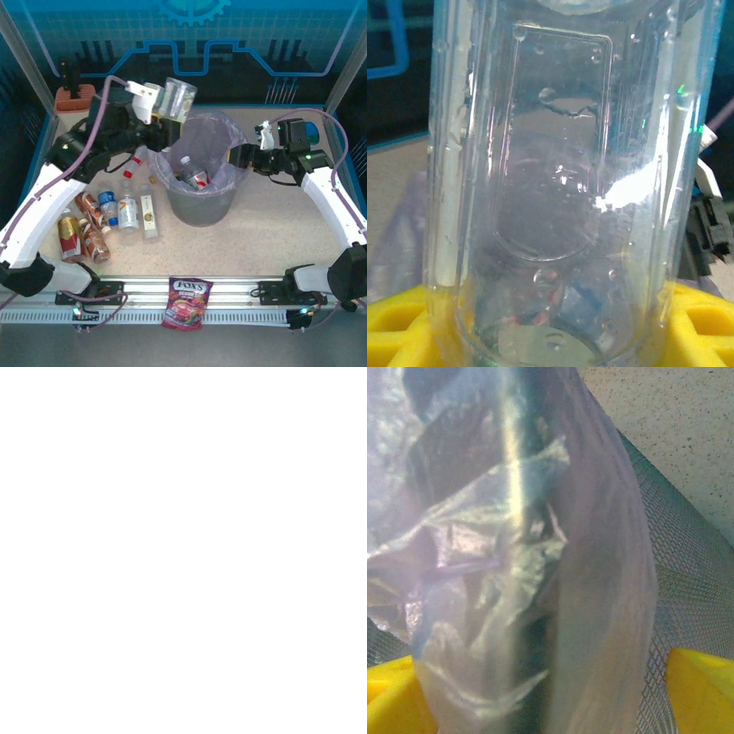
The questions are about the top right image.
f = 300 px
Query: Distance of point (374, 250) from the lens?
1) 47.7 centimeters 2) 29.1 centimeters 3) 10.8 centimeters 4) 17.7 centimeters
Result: 1)
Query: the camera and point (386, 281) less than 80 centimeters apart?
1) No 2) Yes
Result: 2)
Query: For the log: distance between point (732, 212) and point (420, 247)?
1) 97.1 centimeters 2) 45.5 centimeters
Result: 2)
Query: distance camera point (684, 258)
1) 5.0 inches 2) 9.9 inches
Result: 2)
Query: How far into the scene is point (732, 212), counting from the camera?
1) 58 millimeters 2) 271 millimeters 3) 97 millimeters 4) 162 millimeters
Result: 2)
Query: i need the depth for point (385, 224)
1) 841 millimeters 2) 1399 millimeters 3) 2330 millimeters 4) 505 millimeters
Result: 4)
